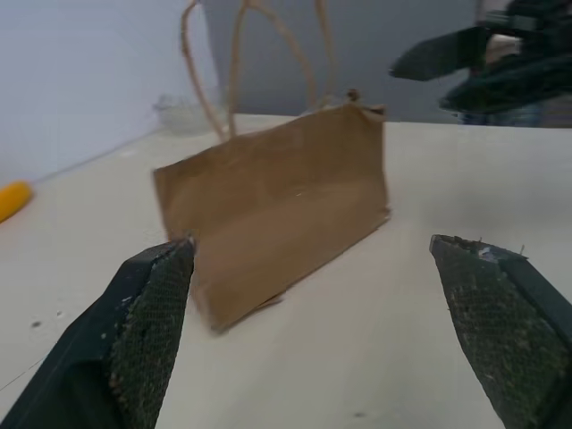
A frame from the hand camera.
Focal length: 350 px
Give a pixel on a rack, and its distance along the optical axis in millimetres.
This photo doesn't show any rack.
